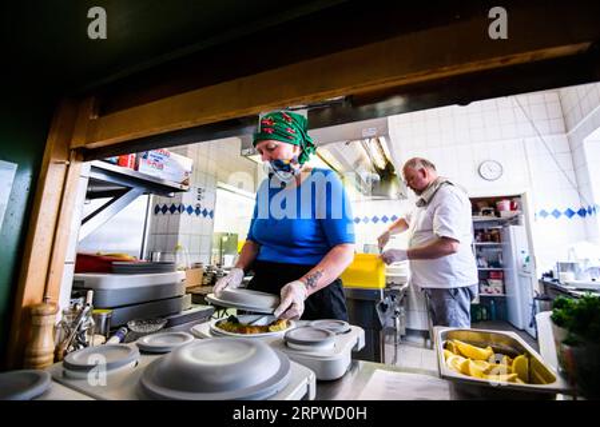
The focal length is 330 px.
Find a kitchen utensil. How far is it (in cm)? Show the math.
Pixel: (217, 371)
Edge pixels: (140, 378), (290, 364)
Size in the image = √((290 − 140)² + (378 − 364)²) = 151 px
Real size ≈ 27.6 cm
Depth = focal length × real size / size in the image = 330 × 27.6 / 151 = 60.3 cm
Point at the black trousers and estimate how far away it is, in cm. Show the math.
Pixel: (314, 302)
Edge pixels: (251, 267), (346, 310)
Size in the image = √((346 − 251)² + (310 − 267)²) = 104 px
Real size ≈ 38.3 cm
Depth = focal length × real size / size in the image = 330 × 38.3 / 104 = 121.5 cm
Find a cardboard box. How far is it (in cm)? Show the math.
Pixel: (166, 166)
Edge pixels: (138, 158), (190, 172)
Size in the image = √((190 − 138)² + (172 − 158)²) = 54 px
Real size ≈ 27.6 cm
Depth = focal length × real size / size in the image = 330 × 27.6 / 54 = 168.7 cm
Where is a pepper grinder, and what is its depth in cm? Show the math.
Pixel: (42, 336)
Edge pixels: (36, 368), (46, 299)
Size in the image = √((46 − 36)² + (368 − 299)²) = 70 px
Real size ≈ 17.4 cm
Depth = focal length × real size / size in the image = 330 × 17.4 / 70 = 82.0 cm
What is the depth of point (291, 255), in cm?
121.0
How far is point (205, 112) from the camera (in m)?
0.784
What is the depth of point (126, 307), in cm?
129.2
